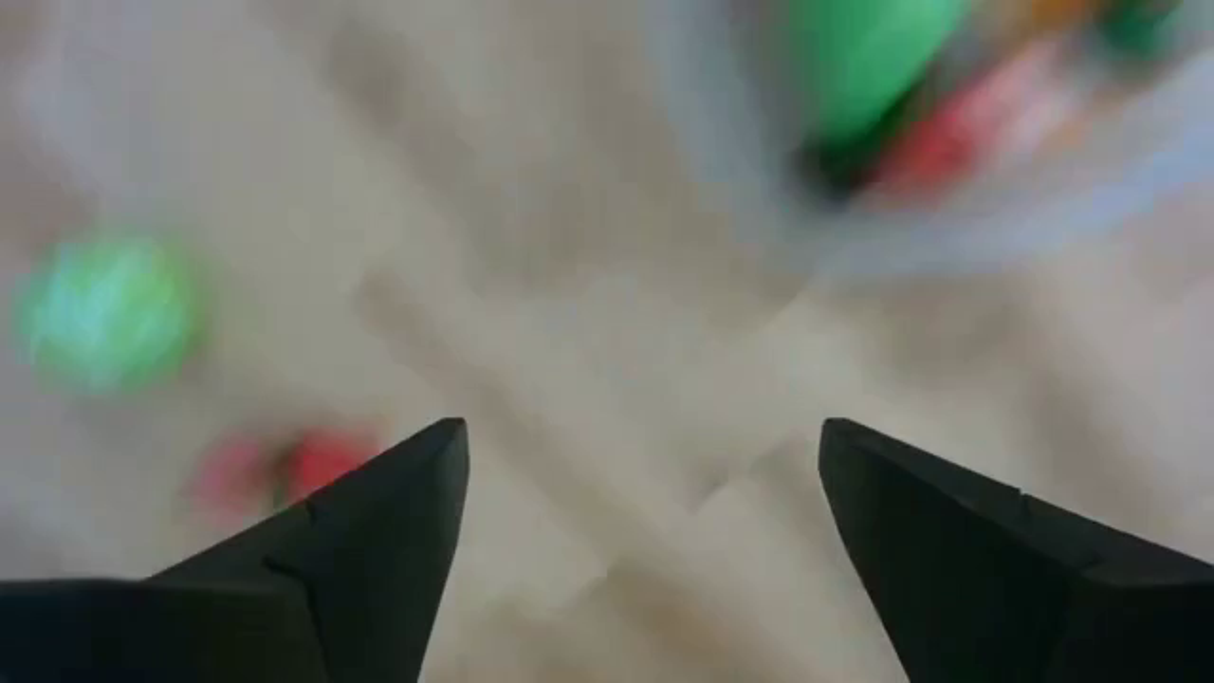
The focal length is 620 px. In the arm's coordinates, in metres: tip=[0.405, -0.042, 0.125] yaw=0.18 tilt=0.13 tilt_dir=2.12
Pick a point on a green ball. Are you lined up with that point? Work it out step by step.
Green ball: pixel (105, 313)
Spot straight below the gripper: (649, 304)
Gap right in the picture ≈ -0.182 m
Gap up in the picture ≈ 0.006 m
Picture right, in the arm's axes = (cos(yaw), sin(yaw)) = (cos(0.18), sin(0.18)) = (0.984, 0.179)
Picture up, in the arm's axes = (-sin(yaw), cos(yaw)) = (-0.179, 0.984)
Move = gap right × picture right + gap up × picture up = -0.182 × (0.984, 0.179) + 0.006 × (-0.179, 0.984) = (-0.180, -0.027) m
Goal = tip + move = (0.405, -0.042) + (-0.180, -0.027) = (0.225, -0.069) m
Length of the move = √((-0.180)² + (-0.027)²) = 0.182 m
Lined up (within 0.02 m)? 0.182 ≥ 0.02, so no
